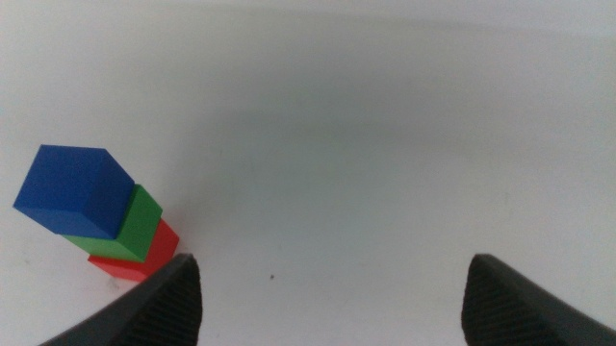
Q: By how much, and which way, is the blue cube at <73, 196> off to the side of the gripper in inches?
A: 6.5in left
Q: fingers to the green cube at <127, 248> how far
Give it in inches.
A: About 10.5in
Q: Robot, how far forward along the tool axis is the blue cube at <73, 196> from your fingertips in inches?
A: About 6.7in
